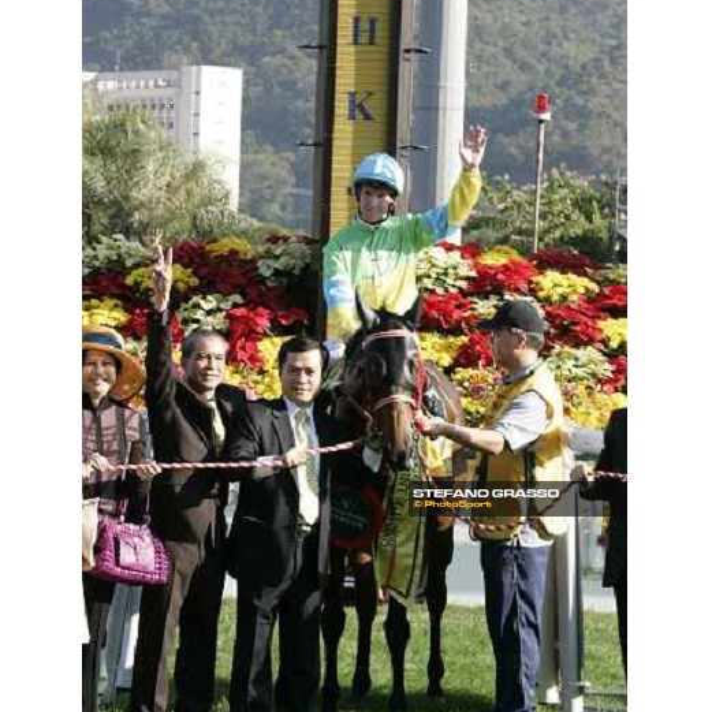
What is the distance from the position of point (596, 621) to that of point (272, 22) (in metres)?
3.00

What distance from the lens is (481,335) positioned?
15.3m

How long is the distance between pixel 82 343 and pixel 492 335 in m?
1.52

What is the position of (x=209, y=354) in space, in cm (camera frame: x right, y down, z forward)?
(-50, 0, 1418)

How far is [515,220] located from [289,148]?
90 cm

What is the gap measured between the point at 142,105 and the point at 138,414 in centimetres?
134

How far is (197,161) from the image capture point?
50.3 feet

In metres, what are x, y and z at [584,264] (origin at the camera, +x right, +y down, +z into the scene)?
(0.86, -0.34, 15.60)

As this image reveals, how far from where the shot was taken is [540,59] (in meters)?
15.2

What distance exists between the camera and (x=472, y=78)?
1527cm

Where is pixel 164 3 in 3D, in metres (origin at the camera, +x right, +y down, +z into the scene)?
(-0.71, -1.30, 15.33)

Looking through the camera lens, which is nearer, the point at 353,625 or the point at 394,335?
the point at 394,335

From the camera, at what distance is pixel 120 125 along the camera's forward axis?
50.1 ft

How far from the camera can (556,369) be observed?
15.1 metres

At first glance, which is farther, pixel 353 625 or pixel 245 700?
pixel 353 625

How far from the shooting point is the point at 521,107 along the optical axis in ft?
49.7

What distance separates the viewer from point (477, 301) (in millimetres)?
15407

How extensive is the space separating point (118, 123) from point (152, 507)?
1663mm

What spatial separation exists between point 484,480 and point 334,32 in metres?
1.97

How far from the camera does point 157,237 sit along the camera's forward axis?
1560 cm
